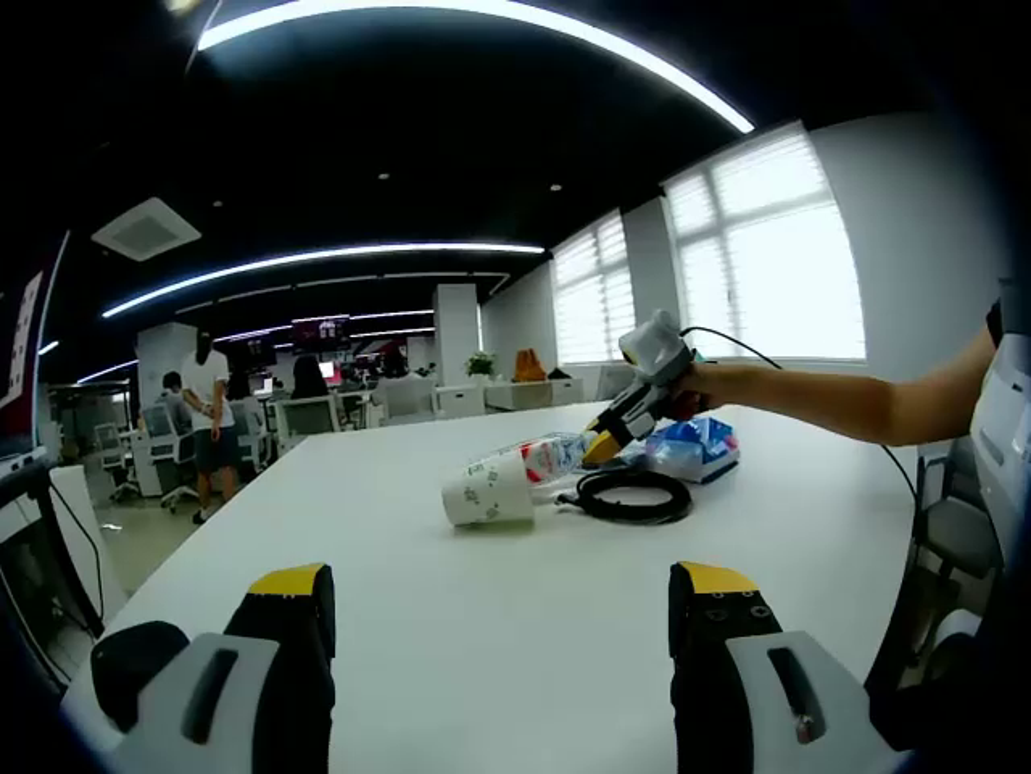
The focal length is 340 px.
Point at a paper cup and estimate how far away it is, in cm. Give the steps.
Location: (488, 492)
Edges: (444, 497), (527, 483)
Size in pixels = √((527 - 444)² + (497 - 483)²) = 84 px
Actual size ≈ 8.2 cm
Depth = focal length · actual size / size in pixels = 340 · 8.2 / 84 = 33.2 cm
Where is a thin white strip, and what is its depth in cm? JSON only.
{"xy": [409, 245], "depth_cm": 423.2}
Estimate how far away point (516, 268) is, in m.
5.704
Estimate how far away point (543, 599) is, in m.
0.214
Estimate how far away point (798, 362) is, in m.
1.883
